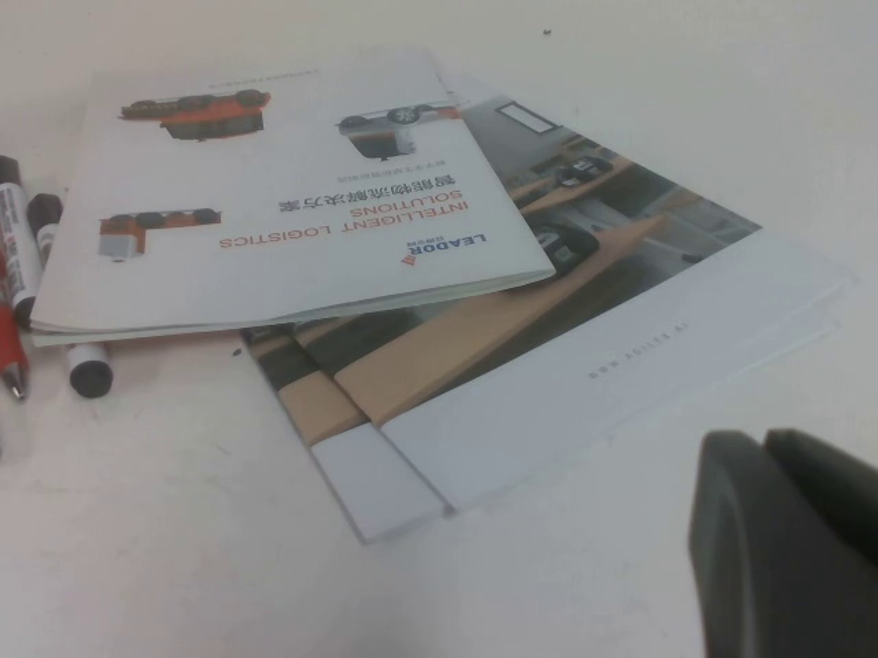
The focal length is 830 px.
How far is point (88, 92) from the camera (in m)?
0.56
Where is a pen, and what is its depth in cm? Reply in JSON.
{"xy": [89, 370], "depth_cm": 32.7}
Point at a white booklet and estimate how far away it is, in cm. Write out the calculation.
Position in the image: (269, 198)
Edge pixels: (65, 212), (489, 168)
Size in the image = sqrt((489 - 65)^2 + (212 - 168)^2) = 426 px
Actual size: about 22.3 cm
Distance from the camera = focal length * actual size / size in the image = 830 * 22.3 / 426 = 43.4 cm
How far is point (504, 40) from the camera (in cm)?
59.9
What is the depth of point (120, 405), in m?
0.33
